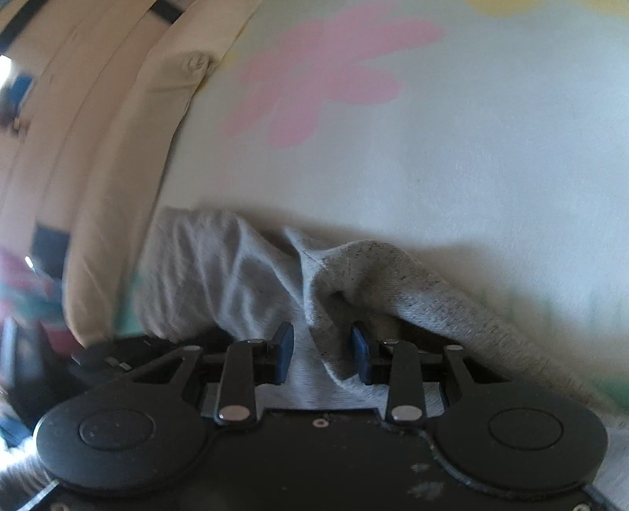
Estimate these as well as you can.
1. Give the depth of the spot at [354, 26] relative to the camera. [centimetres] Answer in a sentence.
I'd estimate 22.0 centimeters.
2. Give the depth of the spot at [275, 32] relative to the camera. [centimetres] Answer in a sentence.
I'd estimate 30.5 centimeters.
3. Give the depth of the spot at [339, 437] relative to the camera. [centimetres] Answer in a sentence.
I'd estimate 5.2 centimeters.
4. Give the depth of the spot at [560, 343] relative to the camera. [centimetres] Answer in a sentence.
I'd estimate 9.9 centimeters.
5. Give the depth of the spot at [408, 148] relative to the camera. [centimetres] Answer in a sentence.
I'd estimate 16.7 centimeters.
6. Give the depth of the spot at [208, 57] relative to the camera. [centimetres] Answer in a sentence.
I'd estimate 37.8 centimeters.
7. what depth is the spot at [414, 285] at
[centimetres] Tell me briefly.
Depth: 12.1 centimeters.
